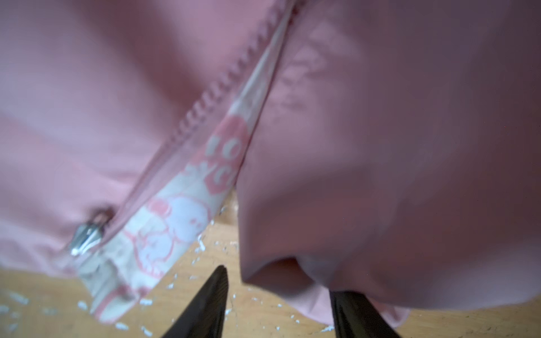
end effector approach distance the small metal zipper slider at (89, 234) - 1.0 centimeters
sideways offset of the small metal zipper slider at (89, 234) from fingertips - left: 9.3 centimeters
